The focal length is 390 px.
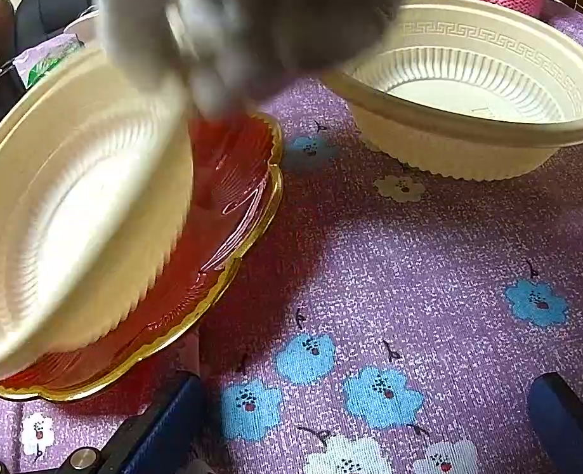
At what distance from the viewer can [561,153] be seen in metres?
0.162

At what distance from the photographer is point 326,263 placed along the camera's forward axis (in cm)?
14.1

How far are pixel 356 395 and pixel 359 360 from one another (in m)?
0.011

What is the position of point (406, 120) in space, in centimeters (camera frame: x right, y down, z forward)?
(3.7, -4.0, 12.2)

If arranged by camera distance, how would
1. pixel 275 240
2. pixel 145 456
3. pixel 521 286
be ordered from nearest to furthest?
1. pixel 145 456
2. pixel 521 286
3. pixel 275 240

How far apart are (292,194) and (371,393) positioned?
90 mm

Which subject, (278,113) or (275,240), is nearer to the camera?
(275,240)

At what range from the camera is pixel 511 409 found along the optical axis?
95 millimetres

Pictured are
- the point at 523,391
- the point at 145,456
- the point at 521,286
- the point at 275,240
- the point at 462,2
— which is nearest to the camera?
the point at 145,456

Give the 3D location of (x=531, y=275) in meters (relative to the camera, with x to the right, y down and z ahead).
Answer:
(0.087, 0.014, 0.122)

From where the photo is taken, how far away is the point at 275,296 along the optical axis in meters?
0.136

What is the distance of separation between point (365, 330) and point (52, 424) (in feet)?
0.404

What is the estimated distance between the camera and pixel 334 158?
17.8 centimetres

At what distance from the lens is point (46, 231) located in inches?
6.62

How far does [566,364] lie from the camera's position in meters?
0.098

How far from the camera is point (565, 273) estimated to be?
120 mm

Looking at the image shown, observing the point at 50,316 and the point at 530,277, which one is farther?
the point at 530,277

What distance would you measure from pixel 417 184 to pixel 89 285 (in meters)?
0.132

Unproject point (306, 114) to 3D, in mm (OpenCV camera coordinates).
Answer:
(7, -66, 204)

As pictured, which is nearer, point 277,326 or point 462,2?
point 277,326

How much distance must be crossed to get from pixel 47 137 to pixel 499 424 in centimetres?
22.8

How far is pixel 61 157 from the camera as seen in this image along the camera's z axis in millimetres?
174

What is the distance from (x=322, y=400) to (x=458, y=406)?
1.62 inches
